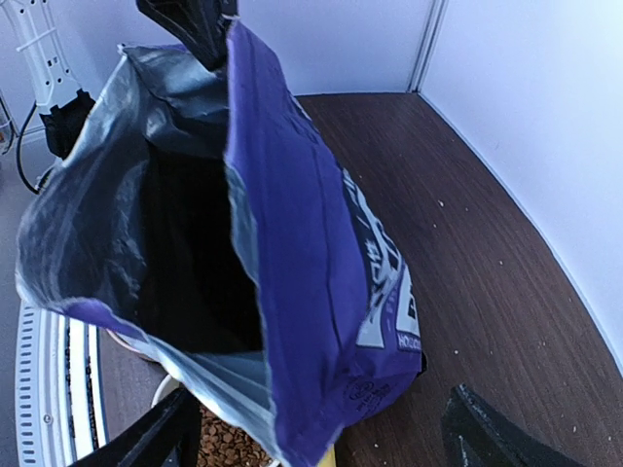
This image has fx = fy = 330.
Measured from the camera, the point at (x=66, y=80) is 13.0 inches away.
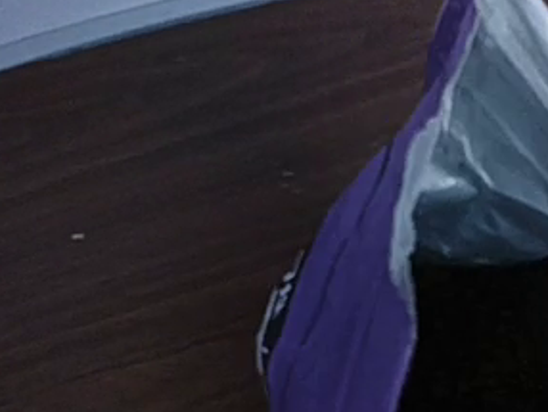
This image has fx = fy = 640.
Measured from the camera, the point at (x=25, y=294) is 14.4 inches away.
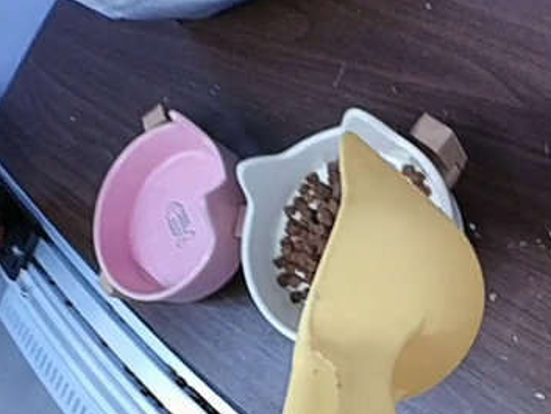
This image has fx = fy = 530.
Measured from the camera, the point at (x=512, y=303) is 10.9 inches away.
